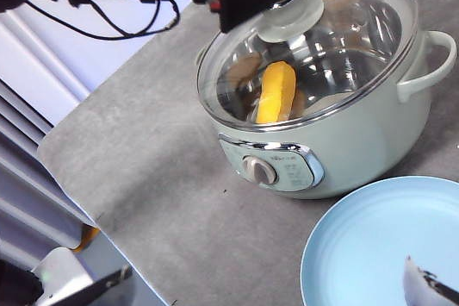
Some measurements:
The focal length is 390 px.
To get closer to the steamer, which way should the gripper slide sideways in the camera's view, right or left? Right
If the plate seen at (369, 271) were pushed sideways toward the image's nearest edge, would it go right or left? Right
If this photo were flipped horizontally, would the lid appear on the left or right side of the gripper? Left
One statement says the lid is right of the image centre; another says it is left. Which should be accepted, the first or the second? The first
If air were blown at the plate seen at (369, 271) from the outside inward toward the photo's middle, which way would the plate seen at (369, 271) be pushed, left or right? Left
